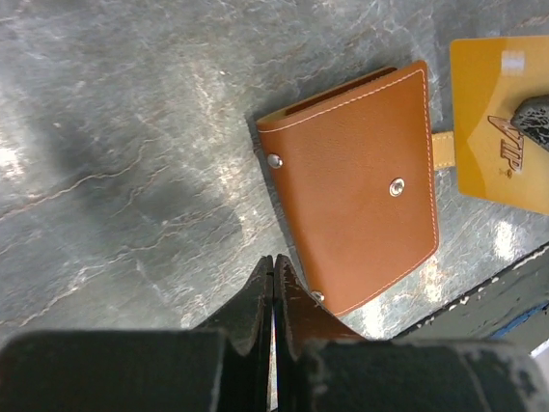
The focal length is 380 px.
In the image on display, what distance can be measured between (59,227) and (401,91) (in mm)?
143

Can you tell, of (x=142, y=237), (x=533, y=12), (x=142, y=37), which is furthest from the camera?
(x=533, y=12)

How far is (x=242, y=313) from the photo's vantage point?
0.089 m

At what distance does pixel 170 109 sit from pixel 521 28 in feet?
0.626

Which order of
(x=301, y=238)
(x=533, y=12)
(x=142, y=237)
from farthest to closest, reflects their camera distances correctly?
(x=533, y=12) → (x=301, y=238) → (x=142, y=237)

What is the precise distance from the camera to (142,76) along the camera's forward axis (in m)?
0.129

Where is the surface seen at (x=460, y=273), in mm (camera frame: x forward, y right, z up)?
(252, 126, -46)

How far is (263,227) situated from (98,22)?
0.097m

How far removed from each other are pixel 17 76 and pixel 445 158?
0.627 ft

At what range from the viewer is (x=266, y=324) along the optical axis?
0.273 feet

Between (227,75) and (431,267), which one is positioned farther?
(431,267)

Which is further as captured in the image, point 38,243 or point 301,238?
point 301,238

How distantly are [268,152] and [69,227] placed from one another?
7.7 cm

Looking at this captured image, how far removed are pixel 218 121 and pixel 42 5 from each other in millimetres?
63

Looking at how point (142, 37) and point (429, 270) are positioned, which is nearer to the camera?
point (142, 37)

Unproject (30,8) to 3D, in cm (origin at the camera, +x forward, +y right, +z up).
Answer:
(11.0, -7.0, 5.7)

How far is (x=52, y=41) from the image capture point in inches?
4.52

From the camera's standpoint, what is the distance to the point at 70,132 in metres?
0.124

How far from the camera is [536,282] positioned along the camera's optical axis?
301 millimetres

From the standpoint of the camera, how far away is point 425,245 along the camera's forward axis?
0.657 ft

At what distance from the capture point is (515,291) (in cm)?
29.2

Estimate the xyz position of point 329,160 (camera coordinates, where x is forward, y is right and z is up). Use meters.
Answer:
(0.156, 0.023, 0.019)

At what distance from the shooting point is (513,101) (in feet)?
0.524
